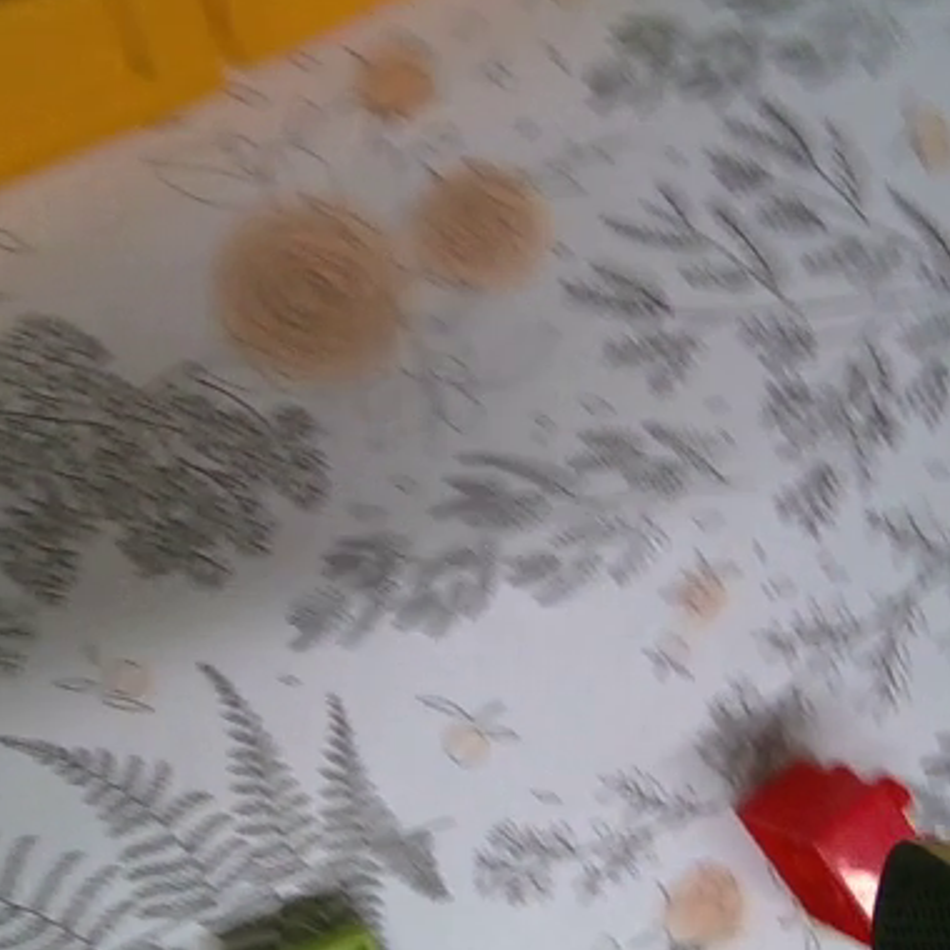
How big is the gap between the gripper tips and the red lego seen at (x=826, y=823)? Use centimeters.
13.2
